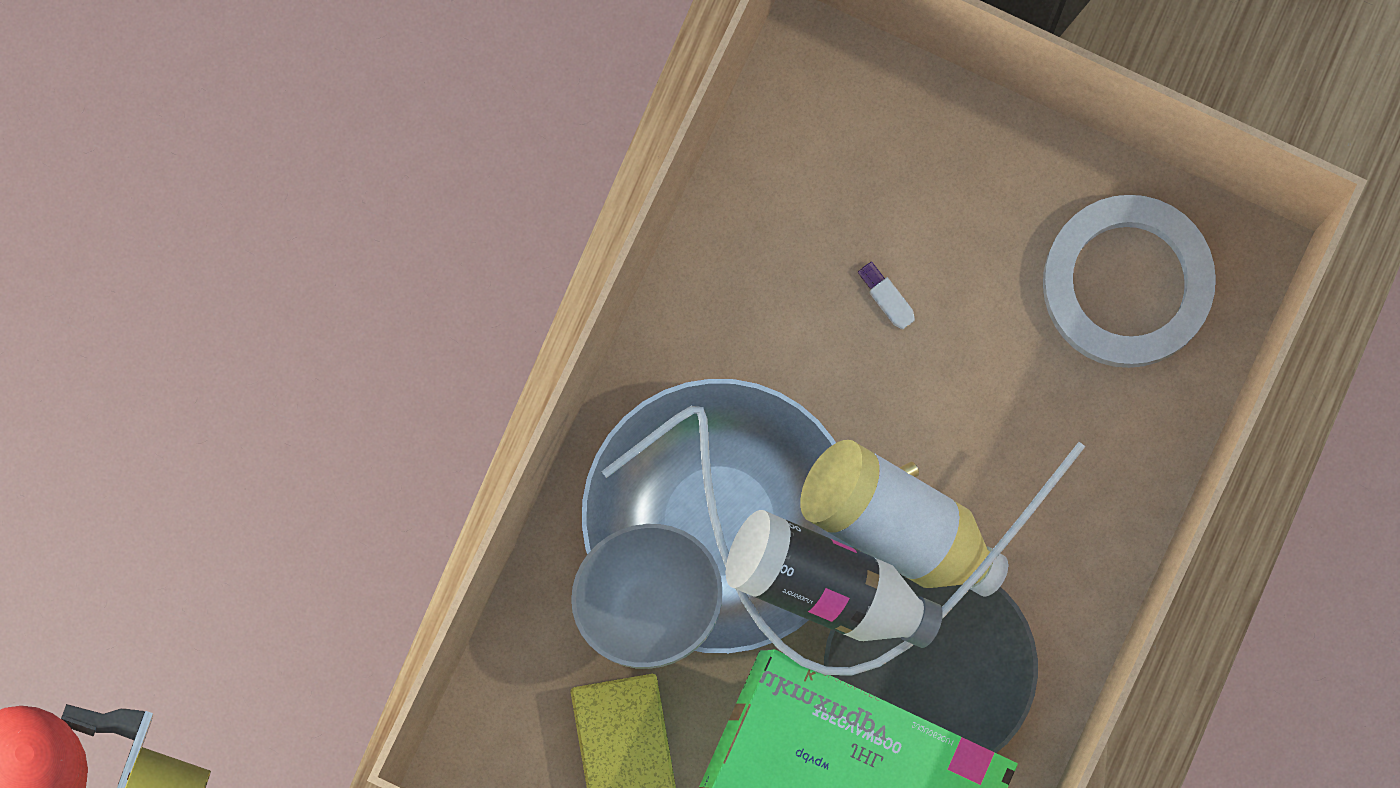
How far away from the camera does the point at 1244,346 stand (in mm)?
3236

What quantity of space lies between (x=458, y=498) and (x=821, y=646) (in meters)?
0.889

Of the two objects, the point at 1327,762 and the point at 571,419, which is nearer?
the point at 571,419

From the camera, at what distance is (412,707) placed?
3.010m

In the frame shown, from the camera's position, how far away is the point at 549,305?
4072 mm

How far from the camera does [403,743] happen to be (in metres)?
3.072

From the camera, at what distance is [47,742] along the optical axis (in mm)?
3059

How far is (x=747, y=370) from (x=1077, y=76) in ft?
1.013

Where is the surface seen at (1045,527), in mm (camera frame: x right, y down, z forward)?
(228, 88, 3224)

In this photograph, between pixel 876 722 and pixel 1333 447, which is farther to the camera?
pixel 1333 447

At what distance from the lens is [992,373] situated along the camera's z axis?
3.235 meters

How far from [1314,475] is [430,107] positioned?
2.621ft

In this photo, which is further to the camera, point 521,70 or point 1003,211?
point 521,70

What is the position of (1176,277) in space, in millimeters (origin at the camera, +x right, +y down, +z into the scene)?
(316, -77, 3241)

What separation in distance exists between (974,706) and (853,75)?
1.403ft

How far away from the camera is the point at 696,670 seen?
321.5 cm

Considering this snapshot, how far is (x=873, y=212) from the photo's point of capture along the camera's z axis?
3.246 metres
